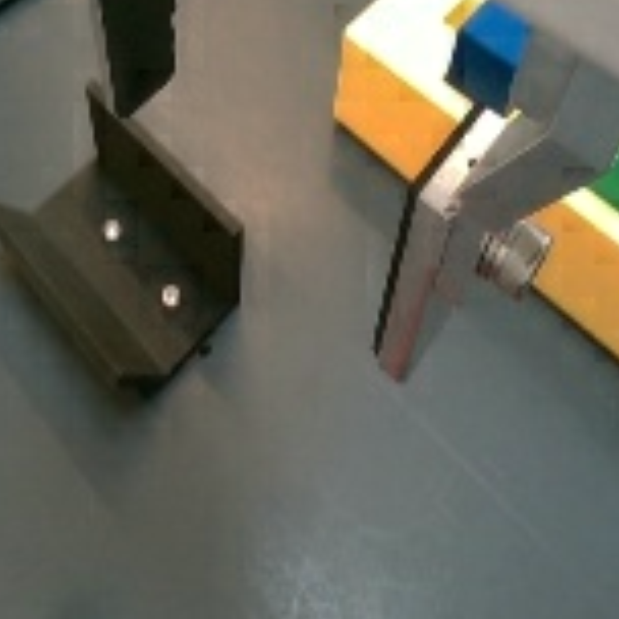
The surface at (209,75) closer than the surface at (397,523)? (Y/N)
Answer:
N
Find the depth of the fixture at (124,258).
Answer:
approximately 354 mm
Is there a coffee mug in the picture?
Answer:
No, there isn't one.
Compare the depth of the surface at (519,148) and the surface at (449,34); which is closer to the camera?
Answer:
the surface at (519,148)
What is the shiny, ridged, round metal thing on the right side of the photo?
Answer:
A metal bolt or screw
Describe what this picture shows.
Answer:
A metal gripper finger reaches in from the upper right over a grey surface, with a black angled bracket on the left and yellow-orange pieces with a blue block on the right.
